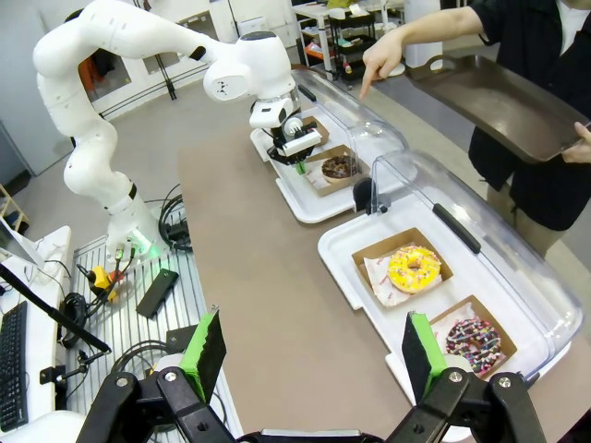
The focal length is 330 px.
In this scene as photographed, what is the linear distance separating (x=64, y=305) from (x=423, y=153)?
104.2cm

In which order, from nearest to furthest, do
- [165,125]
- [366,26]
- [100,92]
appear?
[366,26] < [165,125] < [100,92]

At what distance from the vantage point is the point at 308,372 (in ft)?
1.69

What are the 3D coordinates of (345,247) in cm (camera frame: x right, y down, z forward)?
(9.9, 3.5, 65.6)

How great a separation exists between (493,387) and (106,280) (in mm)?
988

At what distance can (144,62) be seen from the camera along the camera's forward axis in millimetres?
3685

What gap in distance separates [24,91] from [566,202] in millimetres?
4806

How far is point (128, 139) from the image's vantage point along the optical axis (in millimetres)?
3341

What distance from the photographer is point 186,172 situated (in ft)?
3.17

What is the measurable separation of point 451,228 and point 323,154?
1.626ft

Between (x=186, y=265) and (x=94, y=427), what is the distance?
2.903 feet

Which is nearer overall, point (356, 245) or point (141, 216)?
point (356, 245)

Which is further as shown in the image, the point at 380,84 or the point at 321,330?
the point at 380,84

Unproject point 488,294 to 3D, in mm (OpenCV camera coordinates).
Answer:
(345, 116, 522)

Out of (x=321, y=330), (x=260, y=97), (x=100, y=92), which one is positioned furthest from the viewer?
(x=100, y=92)

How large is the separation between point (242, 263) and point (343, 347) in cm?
28.1

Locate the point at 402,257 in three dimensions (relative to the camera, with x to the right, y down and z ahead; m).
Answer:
(0.192, 0.051, 0.583)

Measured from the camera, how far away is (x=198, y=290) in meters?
0.84

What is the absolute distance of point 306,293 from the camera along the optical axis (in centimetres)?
61.5

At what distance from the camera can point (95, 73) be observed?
11.060ft

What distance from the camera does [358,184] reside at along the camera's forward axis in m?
0.68

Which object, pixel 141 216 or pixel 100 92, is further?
pixel 100 92

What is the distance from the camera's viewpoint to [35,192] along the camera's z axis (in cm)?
315.0
